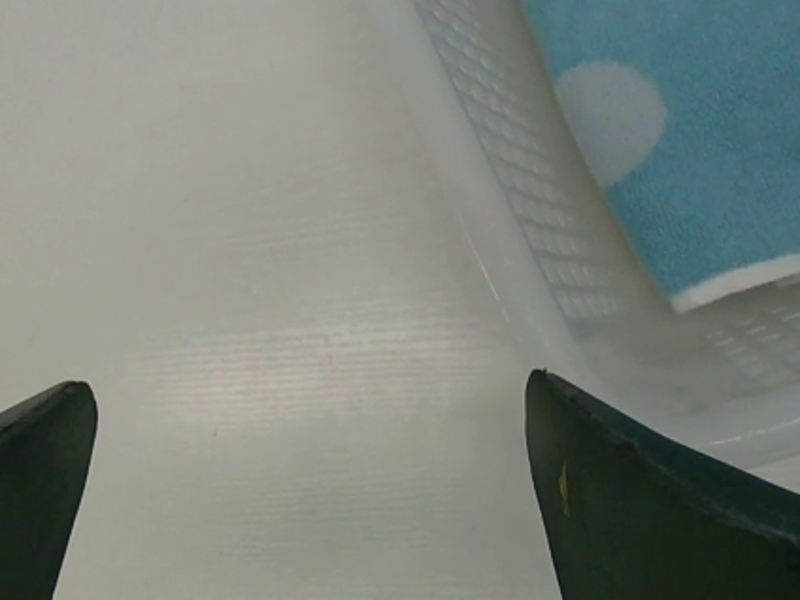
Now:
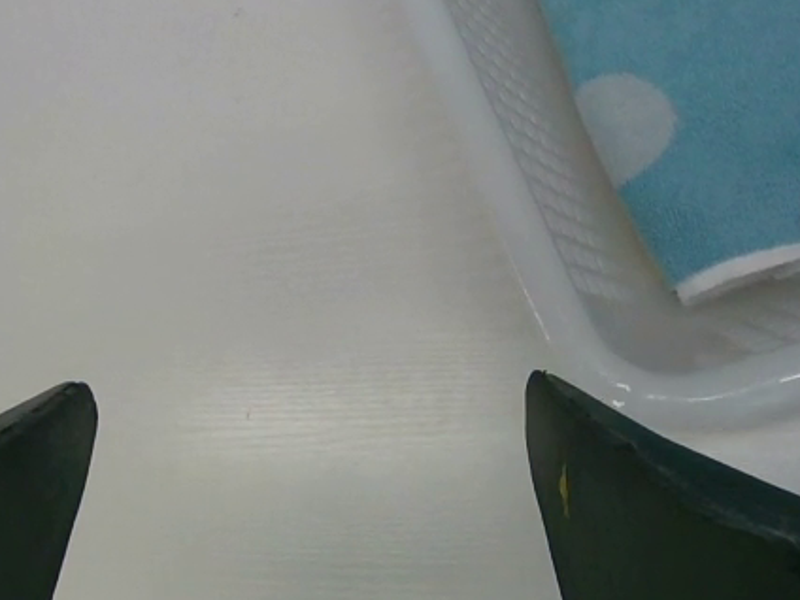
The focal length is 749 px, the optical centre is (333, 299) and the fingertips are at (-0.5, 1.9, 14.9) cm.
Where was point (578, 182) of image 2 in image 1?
[560, 184]
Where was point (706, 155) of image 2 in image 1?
[700, 153]
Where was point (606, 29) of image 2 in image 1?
[587, 10]
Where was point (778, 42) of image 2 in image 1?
[776, 23]
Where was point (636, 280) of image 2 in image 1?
[625, 285]
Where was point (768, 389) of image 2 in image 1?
[782, 431]
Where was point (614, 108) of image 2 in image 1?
[597, 100]
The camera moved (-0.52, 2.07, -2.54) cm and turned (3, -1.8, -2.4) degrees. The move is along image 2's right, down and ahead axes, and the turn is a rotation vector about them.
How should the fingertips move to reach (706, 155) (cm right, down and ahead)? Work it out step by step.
Match in image 1: (700, 153)
Lens distortion: small
With the camera's turn undone = (700, 153) rotated by (-3, 1.8, 2.4) degrees = (731, 207)
Disparity in y = 207 − 155 = 52 px
Pixels from centre = 207 − 299 = -92 px
Depth = (focal length × move down − pixels from centre × move ahead) / disparity = (749 × 2.07 − (-92) × (-2.54)) / 52 = (1550.43 − 233.68) / 52 = 1316.75 / 52 = 25.3 cm
Right of the camera ≈ 12.7 cm
Down from the camera ≈ -4.9 cm
Offset = (right, down, depth) − fingertips = (12.7, -4.9, 25.3) − (-0.5, 1.9, 14.9) = (13.2, -6.8, 10.4) cm
Between the fingers? no
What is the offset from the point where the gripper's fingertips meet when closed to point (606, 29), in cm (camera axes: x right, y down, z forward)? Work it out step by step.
Match in image 1: (587, 10)
Lens distortion: small
With the camera's turn undone = (587, 10) rotated by (-3, 1.8, 2.4) degrees = (620, 62)
Disparity in y = 62 − 29 = 33 px
Pixels from centre = 62 − 299 = -237 px
Depth = (focal length × move down − pixels from centre × move ahead) / disparity = (749 × 2.07 − (-237) × (-2.54)) / 33 = (1550.43 − 601.98) / 33 = 948.45 / 33 = 28.7 cm
Right of the camera ≈ 10.6 cm
Down from the camera ≈ -10.5 cm
Offset = (right, down, depth) − fingertips = (10.6, -10.5, 28.7) − (-0.5, 1.9, 14.9) = (11.1, -12.4, 13.8) cm
Between the fingers? no
